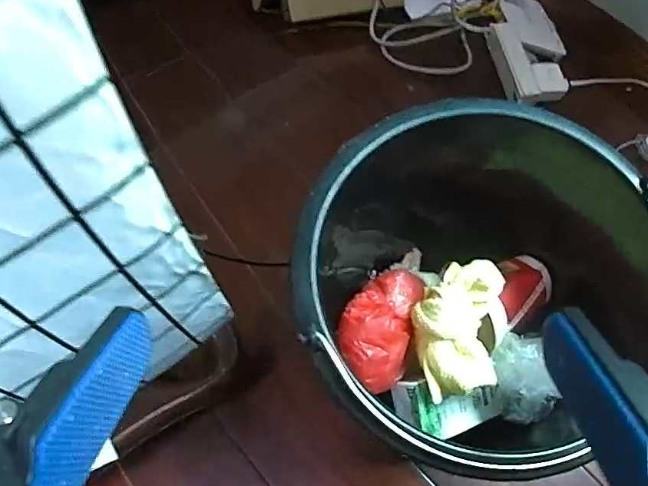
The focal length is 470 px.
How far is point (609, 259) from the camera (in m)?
0.310
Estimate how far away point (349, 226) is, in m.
0.322
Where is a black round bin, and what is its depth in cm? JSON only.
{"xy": [314, 208], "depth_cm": 26.5}
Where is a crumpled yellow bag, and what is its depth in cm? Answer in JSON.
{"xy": [452, 331], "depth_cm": 33.4}
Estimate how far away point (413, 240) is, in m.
0.425
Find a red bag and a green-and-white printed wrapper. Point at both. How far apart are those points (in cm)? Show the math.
Red bag: pixel (379, 335), depth ≈ 32.6 cm
Green-and-white printed wrapper: pixel (444, 411), depth ≈ 32.6 cm
Difference in the image plane ≈ 8.6 cm
Depth difference = 32.6 - 32.6 = 0.0 cm
Total distance = √(difference in the image plane² + depth difference²) = √(8.6² + 0.0²) = 8.6 cm
